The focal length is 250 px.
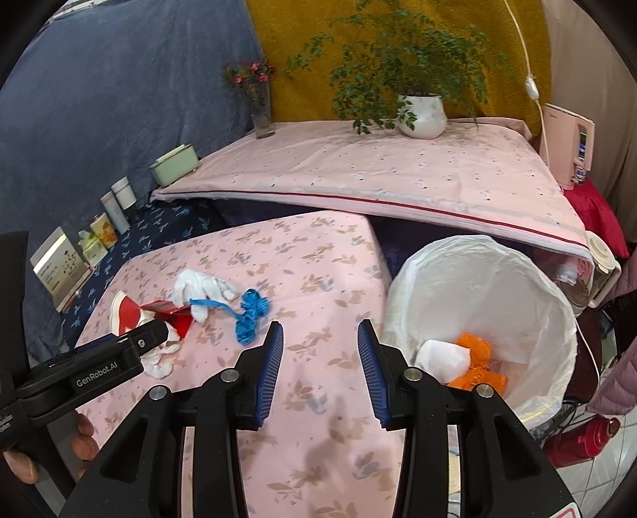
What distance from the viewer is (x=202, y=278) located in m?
0.336

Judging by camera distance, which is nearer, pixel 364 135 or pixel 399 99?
pixel 399 99

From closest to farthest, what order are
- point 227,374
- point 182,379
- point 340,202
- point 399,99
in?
point 227,374, point 182,379, point 340,202, point 399,99

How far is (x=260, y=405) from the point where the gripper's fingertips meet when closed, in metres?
0.063

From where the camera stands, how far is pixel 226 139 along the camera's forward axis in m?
1.101

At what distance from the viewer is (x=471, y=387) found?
1.028ft

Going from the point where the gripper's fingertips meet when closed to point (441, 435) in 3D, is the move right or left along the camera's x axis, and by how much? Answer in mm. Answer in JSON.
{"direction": "right", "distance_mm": 32}

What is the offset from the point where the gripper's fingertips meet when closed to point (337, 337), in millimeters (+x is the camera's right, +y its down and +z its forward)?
(18, 40, 135)

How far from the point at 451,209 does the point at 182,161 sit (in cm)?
94.7

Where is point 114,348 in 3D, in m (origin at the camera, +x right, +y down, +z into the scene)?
(-0.105, 0.041, 0.088)

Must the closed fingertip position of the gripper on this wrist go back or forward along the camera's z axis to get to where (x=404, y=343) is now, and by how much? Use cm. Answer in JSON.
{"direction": "forward", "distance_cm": 9.7}

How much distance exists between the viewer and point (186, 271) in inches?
13.45

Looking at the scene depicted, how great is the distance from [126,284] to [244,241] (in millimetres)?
345

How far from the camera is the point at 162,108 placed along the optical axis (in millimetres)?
746

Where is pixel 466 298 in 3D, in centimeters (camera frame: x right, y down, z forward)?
(23.8, 5.0, 35.0)

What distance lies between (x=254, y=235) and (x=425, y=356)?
1.278 feet

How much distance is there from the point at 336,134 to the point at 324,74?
35.7cm

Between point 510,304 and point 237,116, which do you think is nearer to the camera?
point 510,304

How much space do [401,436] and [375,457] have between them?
1.15 inches

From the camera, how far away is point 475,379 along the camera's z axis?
12.58 inches

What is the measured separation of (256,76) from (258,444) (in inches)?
48.05

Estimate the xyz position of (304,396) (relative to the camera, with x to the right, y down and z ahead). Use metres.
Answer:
(-0.015, 0.128, 0.222)

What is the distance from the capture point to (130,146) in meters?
0.715

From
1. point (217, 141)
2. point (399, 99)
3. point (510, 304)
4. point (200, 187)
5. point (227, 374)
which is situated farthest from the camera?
point (217, 141)

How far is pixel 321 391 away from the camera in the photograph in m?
0.223

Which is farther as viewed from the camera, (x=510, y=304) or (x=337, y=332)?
(x=510, y=304)

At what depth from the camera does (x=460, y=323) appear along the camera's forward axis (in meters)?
0.382
